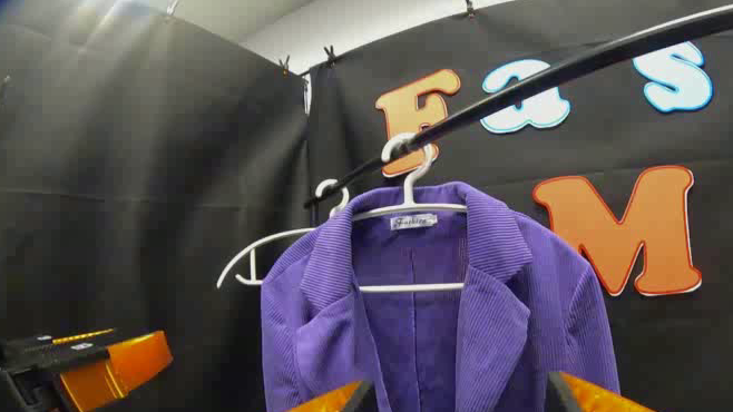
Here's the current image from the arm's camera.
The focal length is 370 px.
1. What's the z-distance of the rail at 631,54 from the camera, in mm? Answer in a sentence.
Relative to the camera, the rail at 631,54 sits at a depth of 177 mm.
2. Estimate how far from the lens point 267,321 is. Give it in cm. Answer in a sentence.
The camera sees point 267,321 at a depth of 40.9 cm.
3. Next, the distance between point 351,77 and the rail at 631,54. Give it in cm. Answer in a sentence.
distance from point 351,77 to the rail at 631,54 is roughly 116.1 cm
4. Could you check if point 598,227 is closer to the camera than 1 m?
Yes.
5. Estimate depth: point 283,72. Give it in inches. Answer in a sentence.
Relative to the camera, point 283,72 sits at a depth of 50.1 in.
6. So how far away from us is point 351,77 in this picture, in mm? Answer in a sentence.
Point 351,77 appears at a camera distance of 1238 mm.
